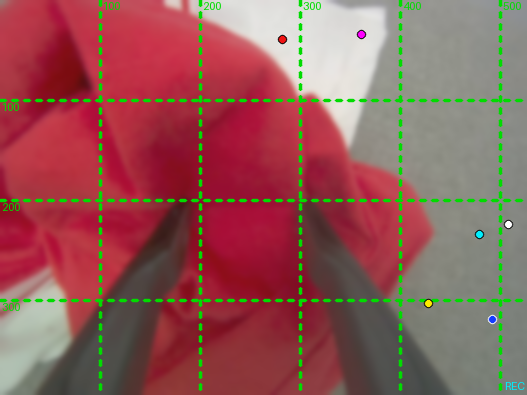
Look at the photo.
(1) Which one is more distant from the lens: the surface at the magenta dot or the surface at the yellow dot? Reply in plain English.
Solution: Farther: the surface at the magenta dot
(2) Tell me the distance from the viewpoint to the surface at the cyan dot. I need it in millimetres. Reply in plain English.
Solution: 147 mm from the camera.
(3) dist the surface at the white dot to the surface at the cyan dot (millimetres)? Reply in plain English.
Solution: 21 mm or so.
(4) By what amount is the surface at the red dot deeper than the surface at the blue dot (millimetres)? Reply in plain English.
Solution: It's 36 mm deeper.
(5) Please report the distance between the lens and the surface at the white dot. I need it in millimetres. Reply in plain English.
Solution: Estimated at 150 mm.
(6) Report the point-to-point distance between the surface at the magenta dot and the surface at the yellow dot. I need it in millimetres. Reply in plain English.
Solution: It's about 173 mm.
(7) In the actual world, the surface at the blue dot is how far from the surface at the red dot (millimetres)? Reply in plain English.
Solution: ~200 mm
